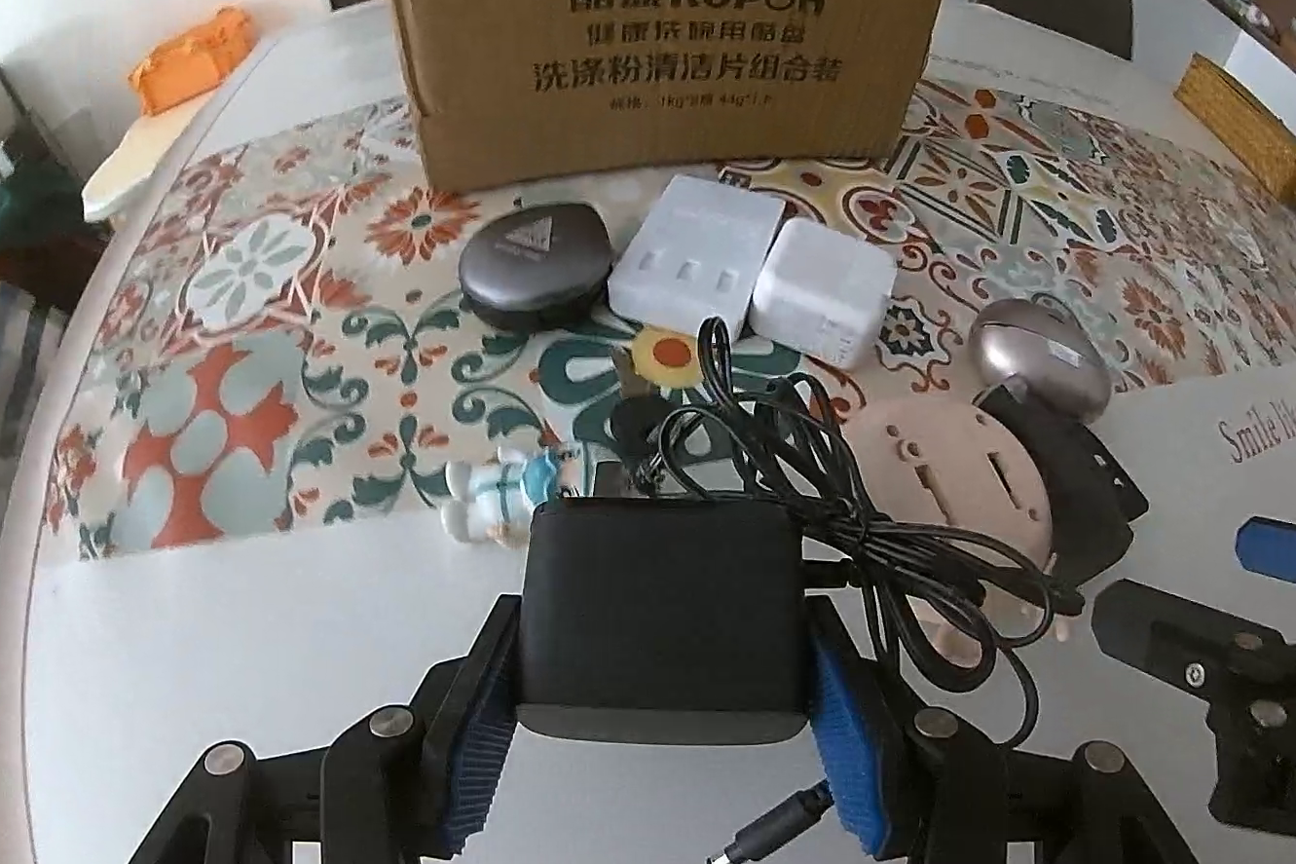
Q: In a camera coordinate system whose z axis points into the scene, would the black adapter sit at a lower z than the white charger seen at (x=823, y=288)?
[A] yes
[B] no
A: A
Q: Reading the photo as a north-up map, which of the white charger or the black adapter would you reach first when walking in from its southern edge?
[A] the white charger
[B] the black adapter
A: B
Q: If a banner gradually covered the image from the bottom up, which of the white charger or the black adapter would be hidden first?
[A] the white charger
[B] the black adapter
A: B
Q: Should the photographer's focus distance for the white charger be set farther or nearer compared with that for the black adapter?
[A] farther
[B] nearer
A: A
